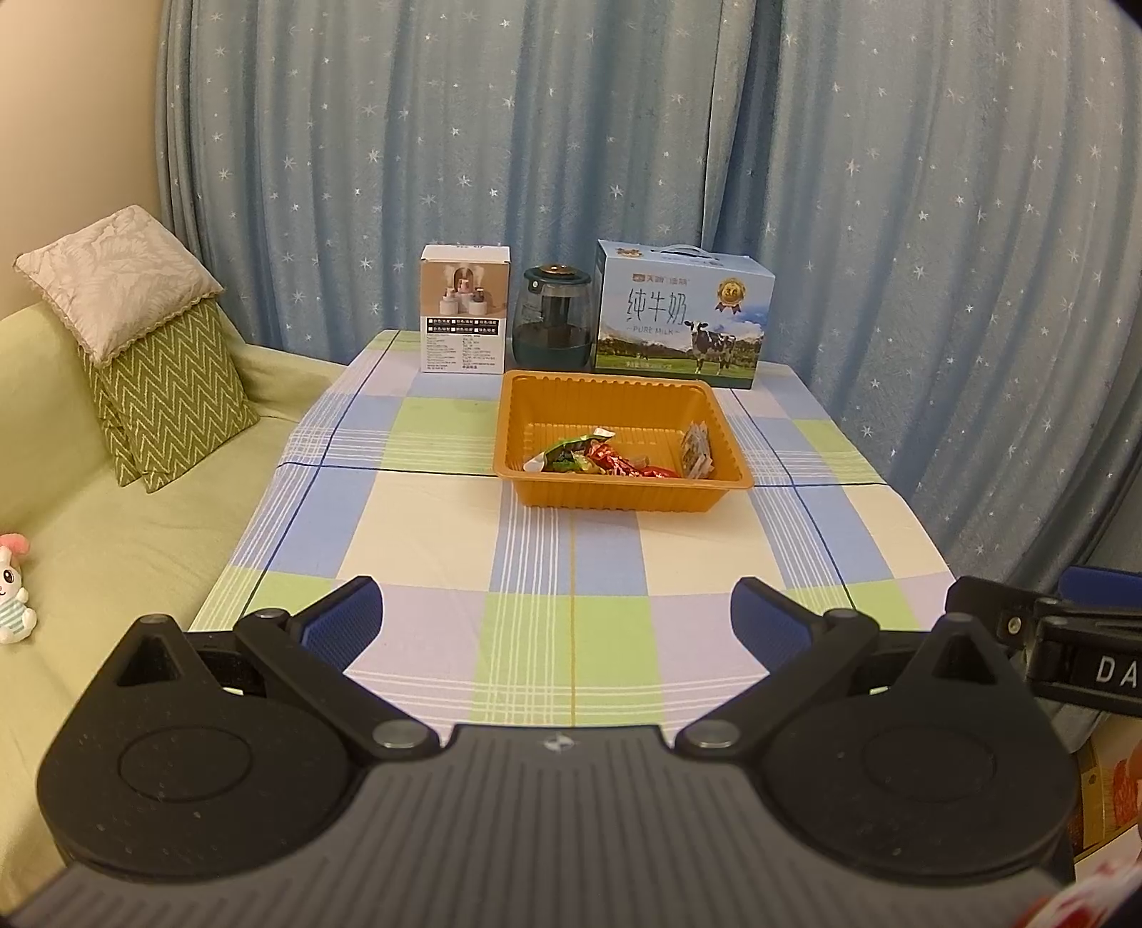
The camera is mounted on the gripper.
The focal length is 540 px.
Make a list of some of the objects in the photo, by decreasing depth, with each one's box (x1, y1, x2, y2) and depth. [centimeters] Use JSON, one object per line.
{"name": "blue star curtain", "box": [158, 0, 754, 362], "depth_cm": 107.7}
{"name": "green zigzag pillow", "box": [96, 300, 259, 493], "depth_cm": 102.4}
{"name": "green zigzag pillow", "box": [76, 344, 140, 487], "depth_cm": 95.5}
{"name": "blue milk carton box", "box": [594, 240, 774, 388], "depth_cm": 79.1}
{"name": "white product box", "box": [420, 245, 510, 374], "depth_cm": 76.1}
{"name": "orange plastic basket", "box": [494, 370, 753, 512], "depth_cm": 70.6}
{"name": "red snack packet", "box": [585, 442, 640, 475], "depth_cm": 62.9}
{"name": "green snack packet", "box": [522, 428, 615, 473], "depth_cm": 60.8}

